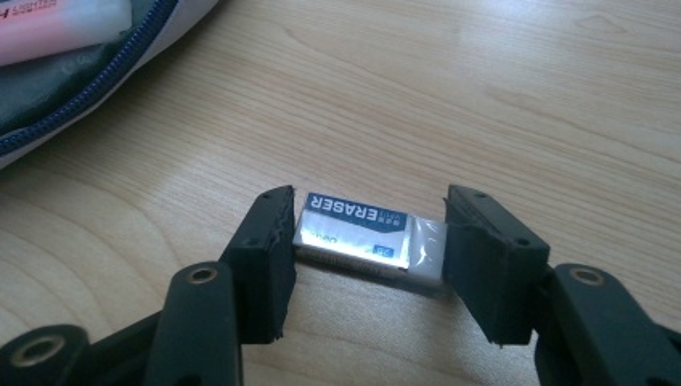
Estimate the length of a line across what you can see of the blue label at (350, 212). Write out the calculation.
Physical size ≈ 2.6 cm
Endpoints: (306, 202), (406, 225)
Size in pixels = √((406 − 306)² + (225 − 202)²) = 103 px
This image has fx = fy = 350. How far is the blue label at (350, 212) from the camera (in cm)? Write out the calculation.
Depth = focal length × physical size / size in pixels = 350 × 2.6 / 103 = 8.8 cm
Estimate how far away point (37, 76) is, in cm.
13.4
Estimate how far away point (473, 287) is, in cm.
7.8
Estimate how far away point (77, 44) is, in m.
0.134
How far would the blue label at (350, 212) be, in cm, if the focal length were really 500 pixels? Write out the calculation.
Depth = focal length × physical size / size in pixels = 500 × 2.6 / 103 = 12.6 cm
